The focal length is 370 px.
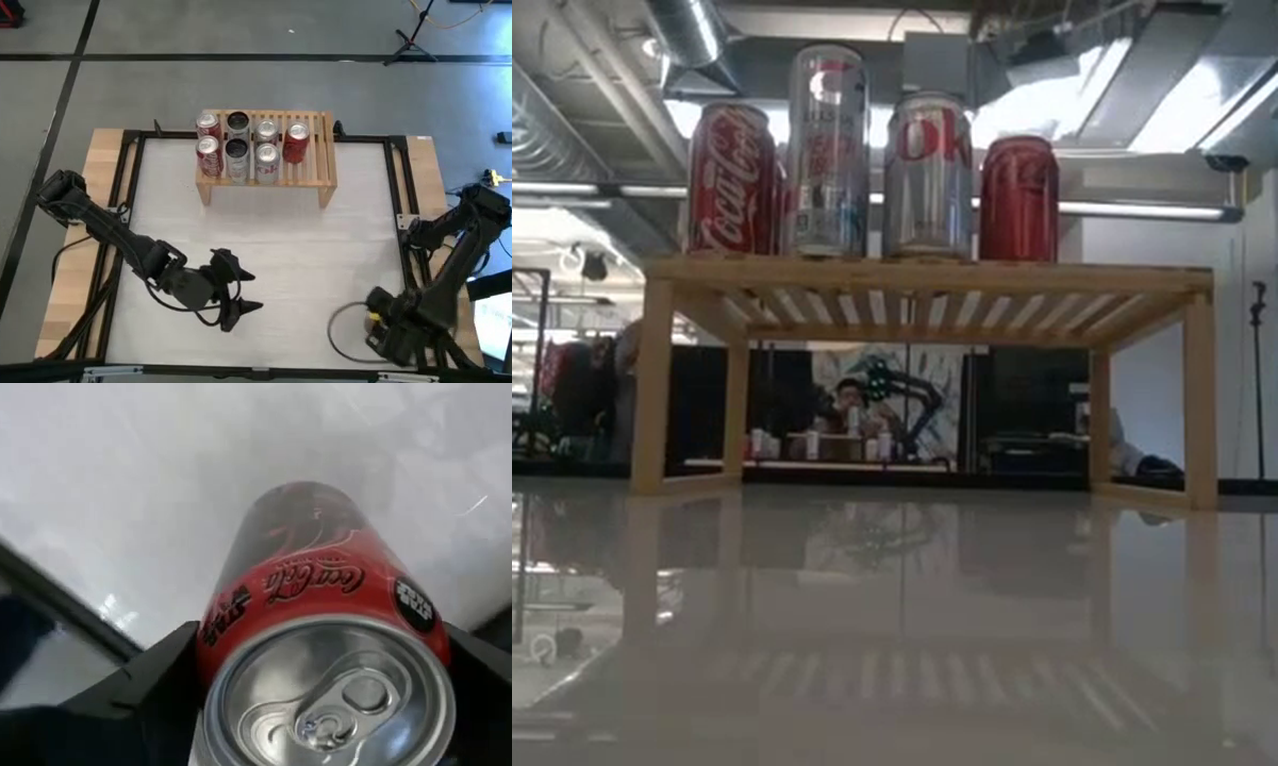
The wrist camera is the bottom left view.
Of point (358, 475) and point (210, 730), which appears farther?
point (358, 475)

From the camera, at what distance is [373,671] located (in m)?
0.072

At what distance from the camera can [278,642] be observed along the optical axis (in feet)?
0.233

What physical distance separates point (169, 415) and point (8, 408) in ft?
0.252

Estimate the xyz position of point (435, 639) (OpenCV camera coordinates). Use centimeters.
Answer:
(3.7, 1.3, 7.3)

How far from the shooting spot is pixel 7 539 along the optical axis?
21.3cm

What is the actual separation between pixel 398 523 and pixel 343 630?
5.17 inches

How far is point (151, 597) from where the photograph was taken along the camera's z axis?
216 millimetres

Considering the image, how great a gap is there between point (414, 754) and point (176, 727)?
0.164ft

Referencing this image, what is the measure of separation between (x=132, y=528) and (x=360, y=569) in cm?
15.4

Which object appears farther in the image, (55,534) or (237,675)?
(55,534)

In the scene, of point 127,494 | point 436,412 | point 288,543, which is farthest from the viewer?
point 127,494

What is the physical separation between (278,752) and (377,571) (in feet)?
0.144

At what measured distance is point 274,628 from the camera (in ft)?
0.230

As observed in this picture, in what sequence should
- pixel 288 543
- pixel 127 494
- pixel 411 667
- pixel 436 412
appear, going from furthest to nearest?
pixel 127 494 → pixel 436 412 → pixel 288 543 → pixel 411 667

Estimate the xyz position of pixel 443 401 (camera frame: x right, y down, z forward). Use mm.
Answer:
(84, -77, 160)

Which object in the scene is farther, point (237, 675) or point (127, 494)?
point (127, 494)

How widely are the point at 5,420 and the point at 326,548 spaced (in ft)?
0.602

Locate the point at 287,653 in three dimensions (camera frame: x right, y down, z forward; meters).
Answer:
(0.006, 0.015, 0.072)

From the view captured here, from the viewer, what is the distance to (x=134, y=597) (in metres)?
0.218

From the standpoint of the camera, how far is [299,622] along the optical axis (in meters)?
0.069

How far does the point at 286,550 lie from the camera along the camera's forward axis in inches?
3.43

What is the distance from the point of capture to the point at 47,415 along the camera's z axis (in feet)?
0.605
